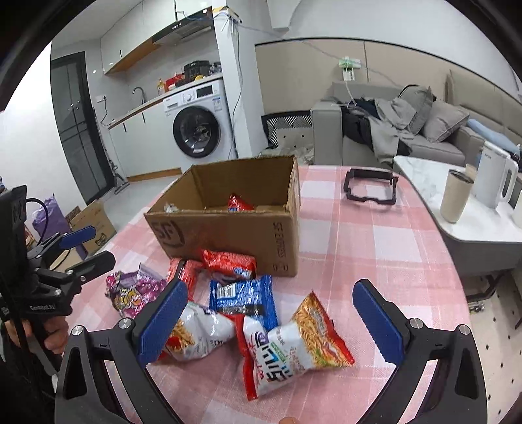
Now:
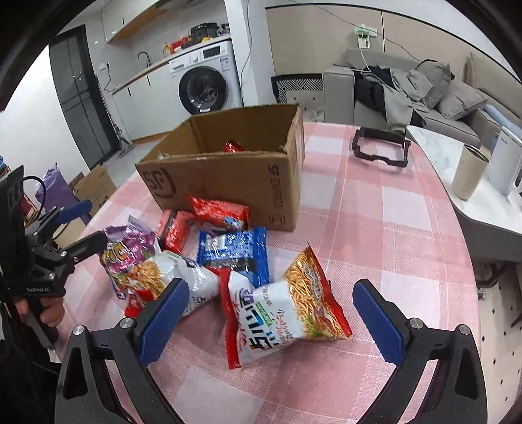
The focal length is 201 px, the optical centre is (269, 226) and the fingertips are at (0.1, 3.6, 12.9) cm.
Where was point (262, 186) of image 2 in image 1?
[267, 240]
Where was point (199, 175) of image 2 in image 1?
[207, 229]
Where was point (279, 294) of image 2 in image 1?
[291, 334]
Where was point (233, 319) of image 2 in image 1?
[249, 358]
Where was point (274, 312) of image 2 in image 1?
[287, 349]
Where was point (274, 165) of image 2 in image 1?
[279, 222]
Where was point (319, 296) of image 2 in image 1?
[324, 333]
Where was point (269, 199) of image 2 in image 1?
[274, 250]
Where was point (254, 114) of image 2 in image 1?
[254, 167]
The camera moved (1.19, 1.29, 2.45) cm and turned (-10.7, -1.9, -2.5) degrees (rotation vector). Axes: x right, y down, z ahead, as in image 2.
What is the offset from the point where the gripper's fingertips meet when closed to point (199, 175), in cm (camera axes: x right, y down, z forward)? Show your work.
Same point in image 1: (207, 229)
Lens distortion: too large to triangulate
Depth by eye ≈ 19.5 cm
Right of the camera ≈ -7.4 cm
Down from the camera ≈ -5.2 cm
From the fingertips = (right, down, depth) − fingertips = (-7.4, -5.2, 19.5) − (0.1, 3.6, 12.9) = (-7.5, -8.8, 6.6) cm
Would closing now pinch that exact spot? no
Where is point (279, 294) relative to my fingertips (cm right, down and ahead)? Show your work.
Same point in image 1: (291, 334)
Lens distortion: too large to triangulate
Depth by eye ≈ 12.9 cm
Right of the camera ≈ 0.7 cm
Down from the camera ≈ 4.6 cm
From the fingertips = (right, down, depth) − fingertips = (0.7, 4.6, 12.9) − (0.1, 3.6, 12.9) = (0.6, 1.0, 0.0) cm
Would closing now pinch that exact spot? yes
